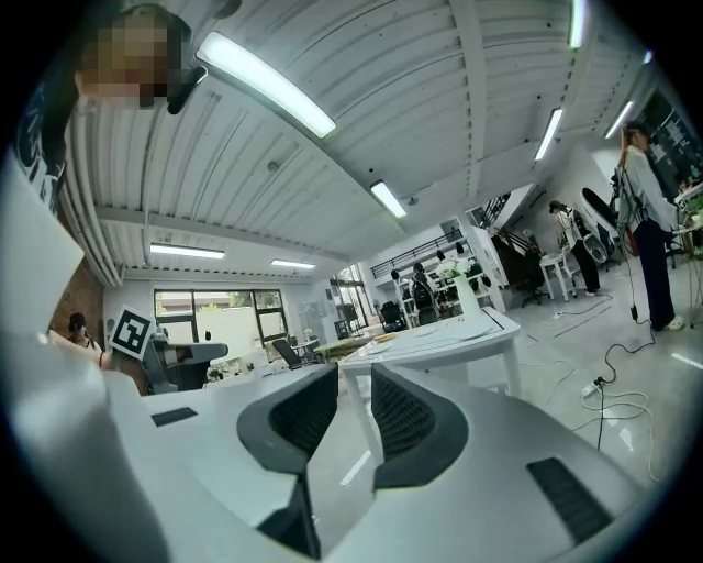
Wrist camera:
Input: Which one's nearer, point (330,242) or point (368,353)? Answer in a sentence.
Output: Of point (368,353) and point (330,242), the one nearer the lens is point (368,353).
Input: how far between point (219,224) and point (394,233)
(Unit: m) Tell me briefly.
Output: Straight-line distance, point (219,224) to point (394,233): 4.12 metres.
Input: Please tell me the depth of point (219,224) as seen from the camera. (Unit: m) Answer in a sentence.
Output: From where the picture was taken, point (219,224) is about 2.15 metres away.
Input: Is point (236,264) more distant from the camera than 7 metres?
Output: no
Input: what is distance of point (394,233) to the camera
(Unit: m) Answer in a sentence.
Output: The range from the camera to point (394,233) is 4.52 metres.
